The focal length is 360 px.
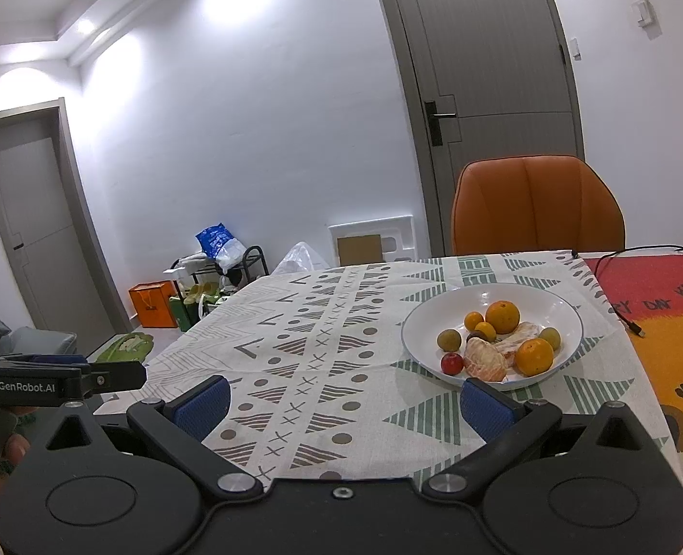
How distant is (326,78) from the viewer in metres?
1.676

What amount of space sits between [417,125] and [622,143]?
0.988 metres

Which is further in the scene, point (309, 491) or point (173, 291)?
point (173, 291)

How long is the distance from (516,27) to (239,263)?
2.044 meters

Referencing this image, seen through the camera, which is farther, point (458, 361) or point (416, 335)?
point (416, 335)

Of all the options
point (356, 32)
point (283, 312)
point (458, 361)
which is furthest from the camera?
point (356, 32)

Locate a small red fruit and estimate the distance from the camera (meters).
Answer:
(452,363), 0.346 meters

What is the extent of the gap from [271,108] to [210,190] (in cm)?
65.2

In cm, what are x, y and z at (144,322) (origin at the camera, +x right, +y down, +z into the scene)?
(-159.1, 34.7, 258.3)

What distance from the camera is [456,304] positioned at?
0.448 meters

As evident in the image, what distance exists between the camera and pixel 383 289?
0.593 metres

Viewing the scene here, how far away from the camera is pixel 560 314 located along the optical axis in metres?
0.361

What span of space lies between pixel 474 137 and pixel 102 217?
8.793 ft

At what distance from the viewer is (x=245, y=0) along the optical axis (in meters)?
1.572

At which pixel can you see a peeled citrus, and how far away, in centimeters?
[486,359], 32.3 centimeters

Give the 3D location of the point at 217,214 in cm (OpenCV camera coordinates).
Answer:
(-78.5, -40.2, 216.7)

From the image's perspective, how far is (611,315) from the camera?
1.125 ft

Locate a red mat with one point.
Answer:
(661, 303)

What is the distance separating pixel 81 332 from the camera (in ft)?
7.399

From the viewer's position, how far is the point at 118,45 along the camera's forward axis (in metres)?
1.853

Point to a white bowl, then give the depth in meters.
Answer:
(430,312), 0.439 meters
